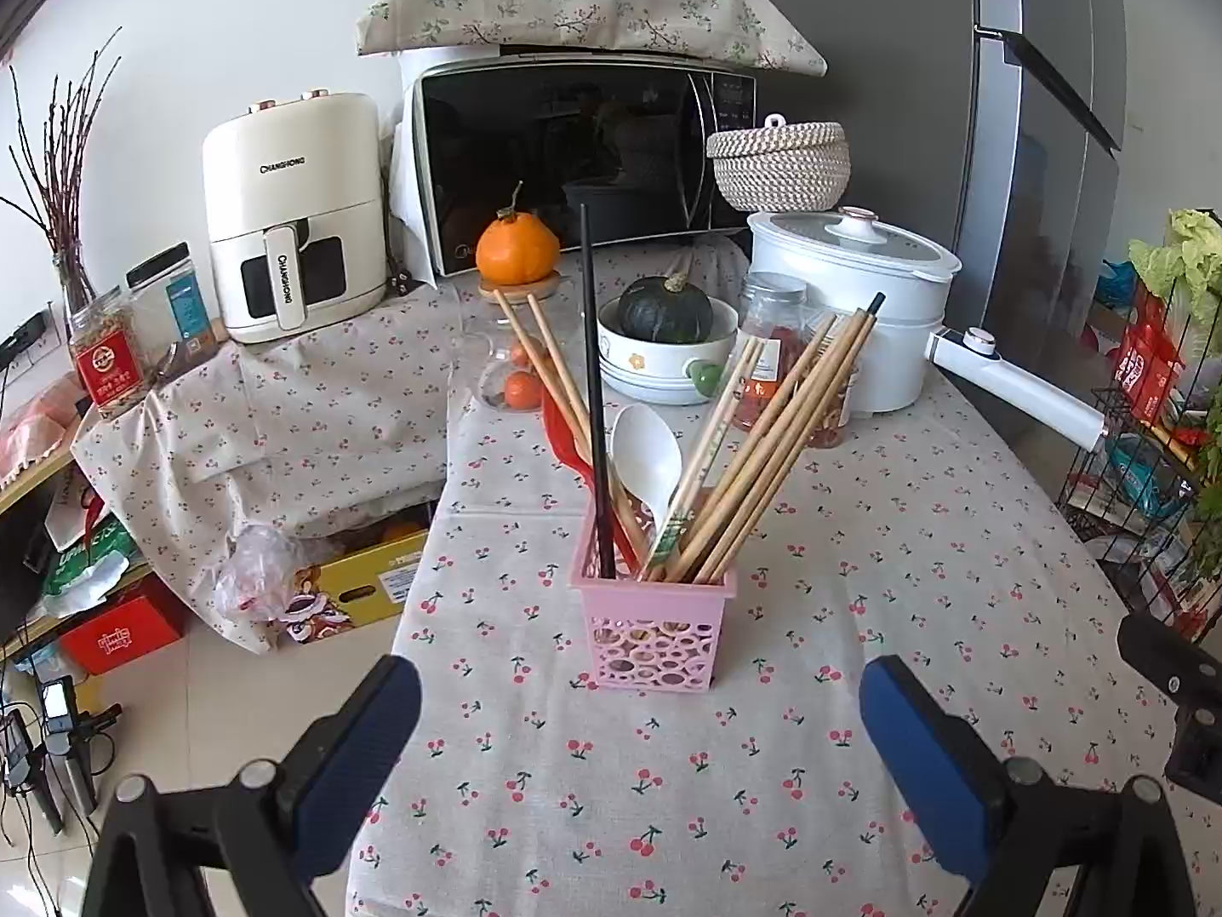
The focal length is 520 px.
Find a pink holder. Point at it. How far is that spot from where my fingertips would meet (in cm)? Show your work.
Where the fingertips would meet: pixel (637, 649), depth ≈ 13.1 cm
Pink holder: pixel (649, 629), depth ≈ 25.9 cm
Ahead = object depth - fingertip depth = 25.9 - 13.1 = 12.8 cm
Right of the fingertips ≈ 0.6 cm
Down from the fingertips ≈ 2.4 cm
Straight-line distance = √(ahead² + right² + down²) = √(12.8² + 0.6² + 2.4²) = 13.0 cm
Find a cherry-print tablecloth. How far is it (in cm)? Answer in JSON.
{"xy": [662, 829], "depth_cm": 23.4}
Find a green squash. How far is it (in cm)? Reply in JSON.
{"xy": [668, 331], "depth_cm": 49.0}
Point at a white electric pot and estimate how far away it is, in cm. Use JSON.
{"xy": [858, 293], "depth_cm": 41.4}
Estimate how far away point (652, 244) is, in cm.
67.1
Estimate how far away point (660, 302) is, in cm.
48.6
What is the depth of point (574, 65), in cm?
42.1
